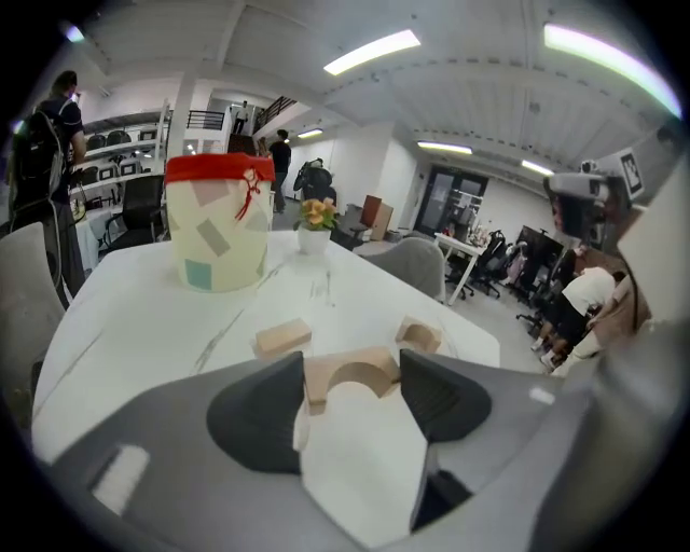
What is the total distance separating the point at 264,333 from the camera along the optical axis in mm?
173

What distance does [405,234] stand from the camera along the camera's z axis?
5338mm

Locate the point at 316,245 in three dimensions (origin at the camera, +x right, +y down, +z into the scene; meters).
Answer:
(-0.087, -0.075, 0.426)

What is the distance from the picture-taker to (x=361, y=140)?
10.898 ft

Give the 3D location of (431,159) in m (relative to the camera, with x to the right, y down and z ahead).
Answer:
(2.522, -3.495, 4.037)

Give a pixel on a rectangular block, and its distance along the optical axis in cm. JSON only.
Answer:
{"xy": [283, 336], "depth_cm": 17.7}

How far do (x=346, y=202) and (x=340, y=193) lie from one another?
0.348 meters

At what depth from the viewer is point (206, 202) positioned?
0.160m

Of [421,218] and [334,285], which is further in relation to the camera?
[421,218]

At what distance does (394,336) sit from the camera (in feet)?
0.768

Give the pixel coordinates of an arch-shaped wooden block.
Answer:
(323,380)

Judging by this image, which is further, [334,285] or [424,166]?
[424,166]

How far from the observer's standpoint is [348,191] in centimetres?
392.8

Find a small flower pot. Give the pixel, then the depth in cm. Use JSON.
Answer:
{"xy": [314, 226], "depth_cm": 40.5}

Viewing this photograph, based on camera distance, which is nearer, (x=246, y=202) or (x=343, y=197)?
(x=246, y=202)

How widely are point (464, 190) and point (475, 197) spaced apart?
1.416 ft

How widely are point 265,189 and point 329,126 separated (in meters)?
5.543

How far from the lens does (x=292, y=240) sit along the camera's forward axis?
1.645 ft

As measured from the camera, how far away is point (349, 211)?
11.720 ft

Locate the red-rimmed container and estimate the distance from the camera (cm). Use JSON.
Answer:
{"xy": [215, 222], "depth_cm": 17.8}

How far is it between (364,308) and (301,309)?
10.9 centimetres
